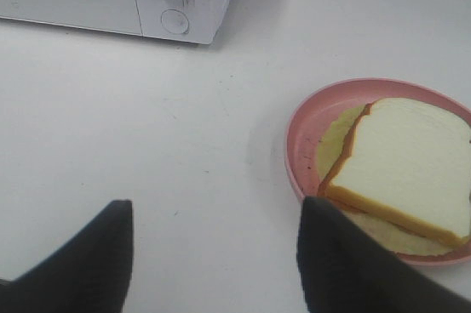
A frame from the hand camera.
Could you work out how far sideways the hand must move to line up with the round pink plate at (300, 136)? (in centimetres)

Right 9.5 cm

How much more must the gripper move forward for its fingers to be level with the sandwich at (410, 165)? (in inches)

8.9 in

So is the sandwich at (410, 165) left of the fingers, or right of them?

Right

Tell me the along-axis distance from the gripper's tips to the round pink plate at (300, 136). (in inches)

12.1 in

